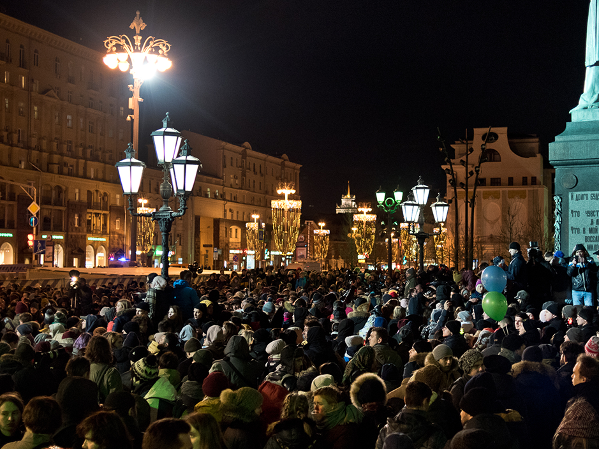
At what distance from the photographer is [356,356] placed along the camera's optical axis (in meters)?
8.15

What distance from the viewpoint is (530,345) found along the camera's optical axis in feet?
29.3

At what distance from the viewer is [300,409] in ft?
19.3

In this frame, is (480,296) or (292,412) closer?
(292,412)

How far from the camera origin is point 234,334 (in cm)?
1016

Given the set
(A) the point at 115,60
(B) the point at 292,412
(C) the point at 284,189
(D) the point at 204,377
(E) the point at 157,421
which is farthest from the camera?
(C) the point at 284,189

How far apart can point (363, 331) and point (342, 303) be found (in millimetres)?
4338

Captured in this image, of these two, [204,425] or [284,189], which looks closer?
[204,425]

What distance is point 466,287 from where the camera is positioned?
1755cm

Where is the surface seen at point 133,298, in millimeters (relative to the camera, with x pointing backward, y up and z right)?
(-20249, -1762, -3938)

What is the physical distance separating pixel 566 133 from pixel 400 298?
4.90 meters

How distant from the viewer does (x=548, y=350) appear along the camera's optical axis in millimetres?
8339

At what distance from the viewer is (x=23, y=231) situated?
79.9 m

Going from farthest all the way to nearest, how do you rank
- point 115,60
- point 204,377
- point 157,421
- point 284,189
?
point 284,189, point 115,60, point 204,377, point 157,421

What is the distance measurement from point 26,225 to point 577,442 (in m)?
79.7

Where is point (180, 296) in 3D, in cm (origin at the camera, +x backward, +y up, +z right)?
(-1431, -122, -199)

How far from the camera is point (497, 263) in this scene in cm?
1559

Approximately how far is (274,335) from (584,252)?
18.3 feet

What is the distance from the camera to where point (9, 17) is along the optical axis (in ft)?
261

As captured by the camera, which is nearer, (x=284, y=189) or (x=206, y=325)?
(x=206, y=325)

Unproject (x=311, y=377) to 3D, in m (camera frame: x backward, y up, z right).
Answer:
(-7.94, -1.43, 0.12)

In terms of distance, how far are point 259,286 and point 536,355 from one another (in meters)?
17.3

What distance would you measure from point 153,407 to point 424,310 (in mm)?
7664
